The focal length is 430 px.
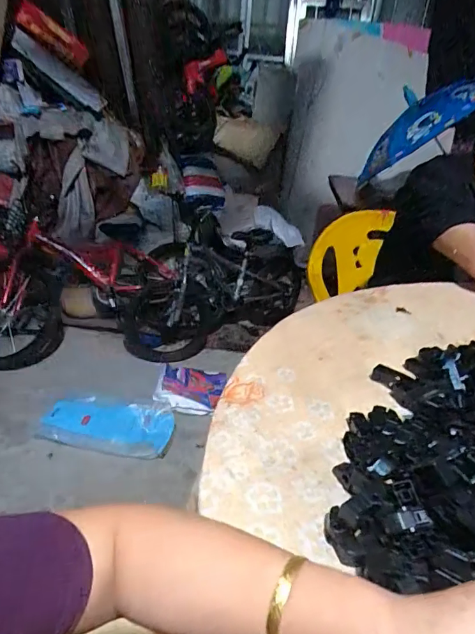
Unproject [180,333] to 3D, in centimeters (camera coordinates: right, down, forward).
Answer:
(-25.7, 7.6, 192.2)

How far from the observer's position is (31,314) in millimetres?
1736

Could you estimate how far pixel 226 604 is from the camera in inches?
10.57

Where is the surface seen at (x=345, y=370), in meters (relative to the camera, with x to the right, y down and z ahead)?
(0.148, 0.073, 0.587)

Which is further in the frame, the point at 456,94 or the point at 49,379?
the point at 456,94

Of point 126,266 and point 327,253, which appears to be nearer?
point 327,253

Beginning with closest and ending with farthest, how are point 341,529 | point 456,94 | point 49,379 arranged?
point 341,529 → point 49,379 → point 456,94

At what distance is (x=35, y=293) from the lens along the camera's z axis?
1.715 meters

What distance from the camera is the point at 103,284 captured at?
178.5 centimetres

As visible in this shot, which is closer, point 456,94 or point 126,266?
point 126,266

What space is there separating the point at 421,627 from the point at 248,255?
6.310 ft

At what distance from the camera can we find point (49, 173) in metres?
1.533

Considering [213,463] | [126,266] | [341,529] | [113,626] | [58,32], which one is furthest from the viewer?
[126,266]

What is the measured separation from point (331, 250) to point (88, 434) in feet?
3.476

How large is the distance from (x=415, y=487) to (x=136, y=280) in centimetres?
158.6

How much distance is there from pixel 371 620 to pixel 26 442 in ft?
4.532

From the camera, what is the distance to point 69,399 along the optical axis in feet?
5.028

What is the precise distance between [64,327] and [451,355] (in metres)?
1.587

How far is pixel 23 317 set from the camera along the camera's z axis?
171.2 centimetres

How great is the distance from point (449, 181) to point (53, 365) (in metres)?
1.469

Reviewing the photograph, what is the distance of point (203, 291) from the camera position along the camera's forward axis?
6.671ft

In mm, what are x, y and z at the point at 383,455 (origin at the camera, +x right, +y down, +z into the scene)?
(145, 137, 425)

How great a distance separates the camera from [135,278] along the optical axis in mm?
1812
